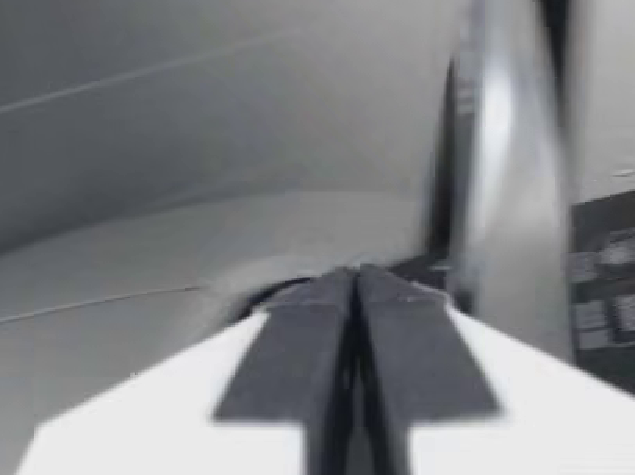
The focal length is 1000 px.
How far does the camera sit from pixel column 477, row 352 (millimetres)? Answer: About 84 millimetres from the camera.
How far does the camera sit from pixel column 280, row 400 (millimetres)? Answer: About 74 millimetres from the camera.
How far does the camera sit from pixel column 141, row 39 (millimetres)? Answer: About 319 millimetres from the camera.
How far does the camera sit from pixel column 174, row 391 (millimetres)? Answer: About 76 millimetres from the camera.
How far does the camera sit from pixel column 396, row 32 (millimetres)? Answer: About 368 millimetres from the camera.
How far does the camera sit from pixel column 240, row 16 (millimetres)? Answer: About 333 millimetres from the camera.
